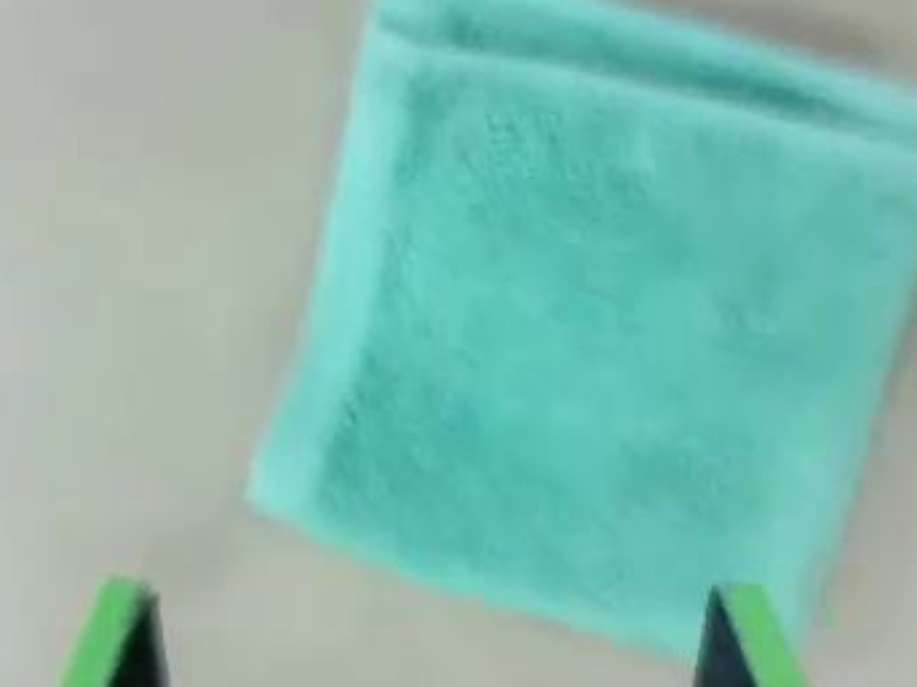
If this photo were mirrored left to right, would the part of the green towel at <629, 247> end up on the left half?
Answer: yes
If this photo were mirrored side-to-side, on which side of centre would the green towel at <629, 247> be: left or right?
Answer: left
